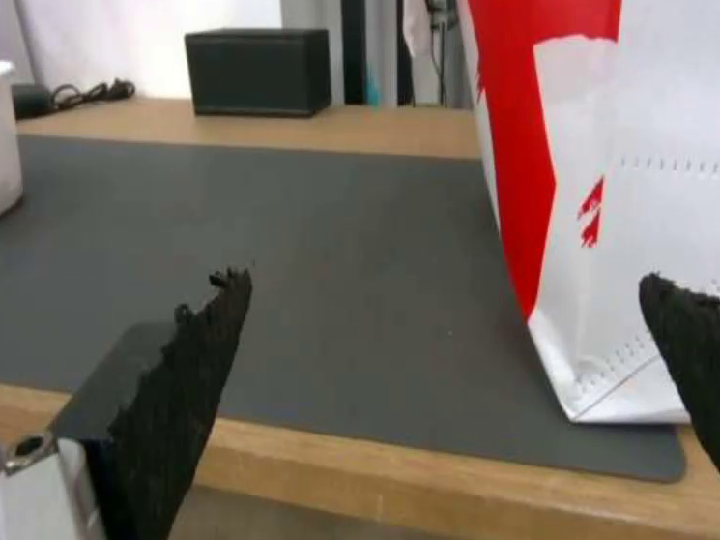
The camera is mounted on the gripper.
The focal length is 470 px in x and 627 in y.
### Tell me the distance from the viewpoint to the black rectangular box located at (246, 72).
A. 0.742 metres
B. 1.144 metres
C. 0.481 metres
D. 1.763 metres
A

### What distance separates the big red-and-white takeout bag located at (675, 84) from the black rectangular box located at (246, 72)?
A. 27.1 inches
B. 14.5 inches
A

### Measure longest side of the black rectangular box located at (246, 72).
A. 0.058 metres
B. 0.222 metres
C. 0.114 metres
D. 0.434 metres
B

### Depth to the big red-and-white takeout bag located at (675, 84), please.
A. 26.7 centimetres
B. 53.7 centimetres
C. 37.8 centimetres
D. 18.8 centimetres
D

